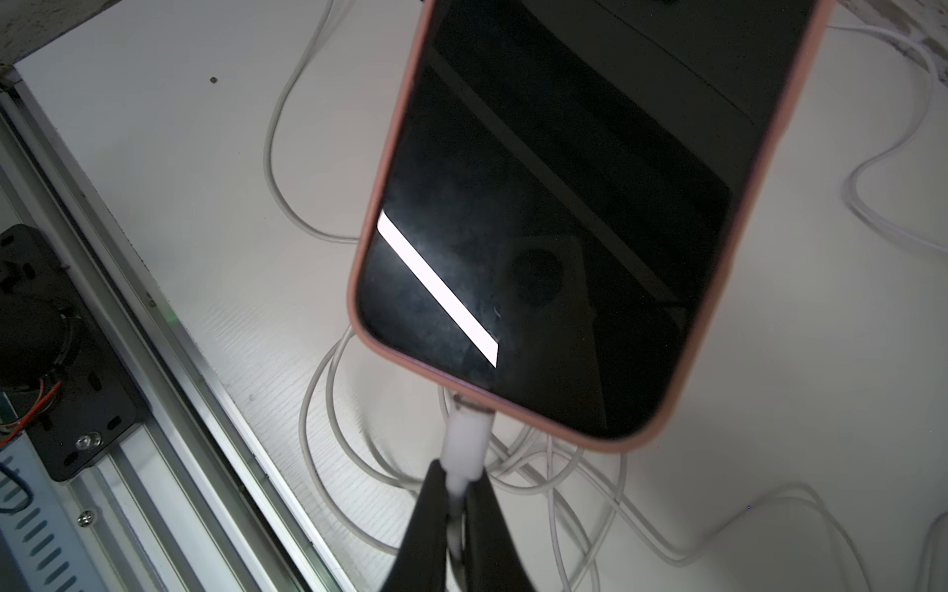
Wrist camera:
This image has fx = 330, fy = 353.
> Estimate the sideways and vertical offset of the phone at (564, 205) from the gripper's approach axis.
0.9 in to the right, 2.8 in up
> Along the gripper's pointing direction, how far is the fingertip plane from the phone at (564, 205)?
approx. 0.5 in
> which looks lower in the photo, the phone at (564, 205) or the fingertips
the fingertips
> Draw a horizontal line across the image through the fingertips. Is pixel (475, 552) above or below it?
below
